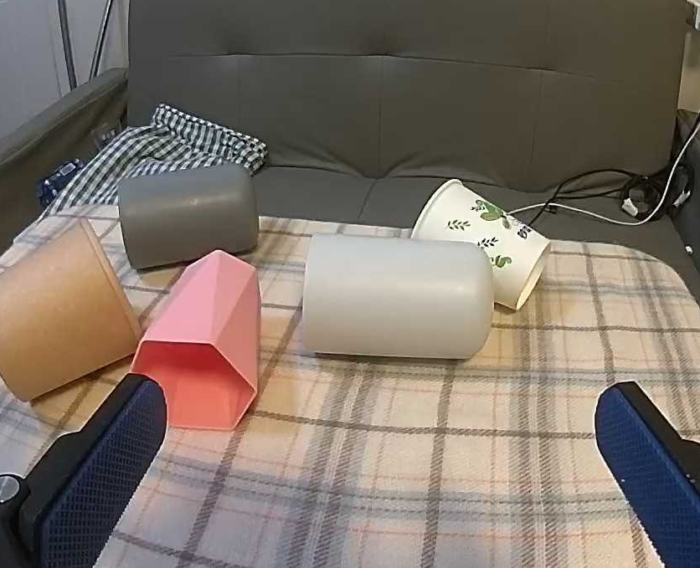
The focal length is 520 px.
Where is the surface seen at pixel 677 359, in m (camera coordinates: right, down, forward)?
(0.217, 0.056, 0.294)

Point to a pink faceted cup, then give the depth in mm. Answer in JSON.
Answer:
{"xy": [204, 344], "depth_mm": 236}

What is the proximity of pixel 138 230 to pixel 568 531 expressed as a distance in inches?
12.98

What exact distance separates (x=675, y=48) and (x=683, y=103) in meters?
0.180

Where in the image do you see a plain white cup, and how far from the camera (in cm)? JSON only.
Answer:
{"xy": [397, 298], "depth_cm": 27.3}

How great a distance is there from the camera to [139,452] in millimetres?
98

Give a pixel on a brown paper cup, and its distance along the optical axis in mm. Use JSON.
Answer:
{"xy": [54, 310], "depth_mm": 247}

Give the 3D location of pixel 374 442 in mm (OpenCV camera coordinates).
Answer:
(12, 83, 262)

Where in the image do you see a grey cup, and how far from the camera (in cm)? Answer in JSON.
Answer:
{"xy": [187, 214], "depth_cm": 35.8}

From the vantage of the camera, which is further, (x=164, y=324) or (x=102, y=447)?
(x=164, y=324)

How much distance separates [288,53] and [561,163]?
0.566 metres

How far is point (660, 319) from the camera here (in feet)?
1.071

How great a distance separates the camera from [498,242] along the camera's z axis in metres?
0.320

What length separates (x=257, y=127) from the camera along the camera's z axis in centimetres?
99.8

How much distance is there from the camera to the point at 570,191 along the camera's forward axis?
89.5cm

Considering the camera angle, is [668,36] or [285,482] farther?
[668,36]

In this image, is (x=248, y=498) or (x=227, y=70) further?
(x=227, y=70)

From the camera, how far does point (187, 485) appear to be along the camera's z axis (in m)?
0.237

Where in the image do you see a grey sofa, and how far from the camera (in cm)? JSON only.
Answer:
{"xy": [401, 72], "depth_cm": 89.2}

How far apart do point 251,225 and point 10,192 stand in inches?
27.70

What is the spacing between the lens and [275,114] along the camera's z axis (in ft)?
3.210

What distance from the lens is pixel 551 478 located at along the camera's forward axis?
0.773 ft
